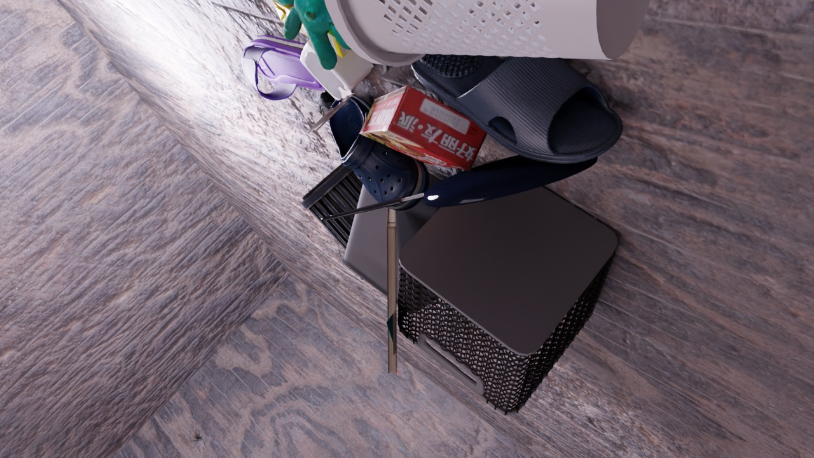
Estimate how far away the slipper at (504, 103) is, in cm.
61.3
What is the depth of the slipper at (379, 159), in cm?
95.2
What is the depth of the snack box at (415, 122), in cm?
77.8
